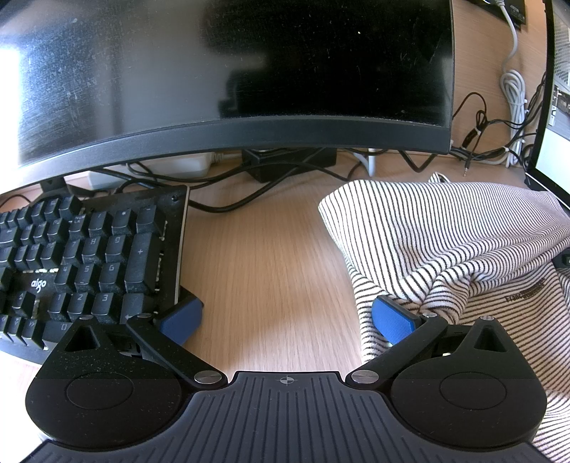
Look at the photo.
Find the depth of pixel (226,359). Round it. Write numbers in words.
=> Thirteen centimetres
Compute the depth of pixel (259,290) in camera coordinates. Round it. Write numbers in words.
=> Sixteen centimetres
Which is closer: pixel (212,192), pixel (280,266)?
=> Pixel (280,266)
